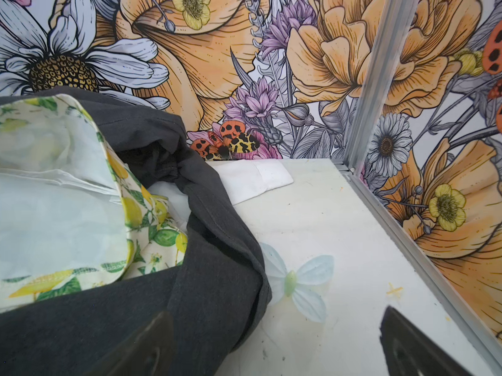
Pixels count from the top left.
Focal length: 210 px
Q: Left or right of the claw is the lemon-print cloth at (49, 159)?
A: left
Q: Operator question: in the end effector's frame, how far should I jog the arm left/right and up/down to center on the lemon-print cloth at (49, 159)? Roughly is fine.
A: Shift 19cm to the left and 4cm up.
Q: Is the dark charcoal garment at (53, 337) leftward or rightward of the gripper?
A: I'd say left.
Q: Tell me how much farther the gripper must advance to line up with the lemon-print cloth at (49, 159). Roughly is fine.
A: About 11cm along the axis.
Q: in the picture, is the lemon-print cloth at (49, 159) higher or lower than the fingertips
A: In the picture, the lemon-print cloth at (49, 159) appears higher than the fingertips.
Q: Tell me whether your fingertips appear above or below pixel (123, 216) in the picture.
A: In the picture, the fingertips are below pixel (123, 216).
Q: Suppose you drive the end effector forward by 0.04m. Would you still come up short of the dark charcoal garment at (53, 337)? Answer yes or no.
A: No.
